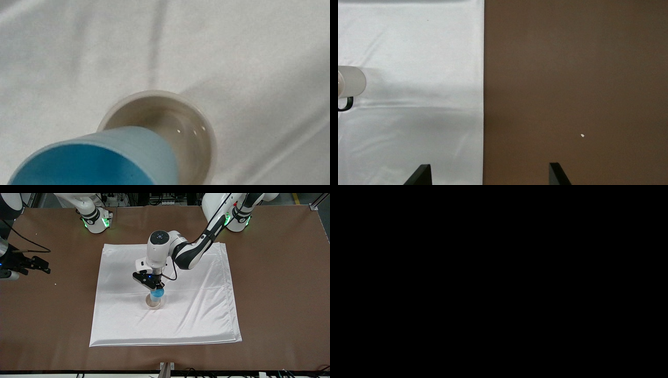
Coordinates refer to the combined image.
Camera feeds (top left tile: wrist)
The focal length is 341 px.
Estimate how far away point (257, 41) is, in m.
0.361
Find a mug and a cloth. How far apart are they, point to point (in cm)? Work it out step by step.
Mug: at (183, 130), depth ~ 34.2 cm
Cloth: at (303, 12), depth ~ 36.7 cm
Gap in the image plane ~ 18.0 cm
Depth gap = 36.7 - 34.2 = 2.5 cm
Straight-line distance = sqrt(gap in the image plane**2 + depth gap**2) = sqrt(18.0**2 + 2.5**2) = 18.2 cm
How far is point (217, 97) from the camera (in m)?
0.351
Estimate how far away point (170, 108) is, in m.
0.317
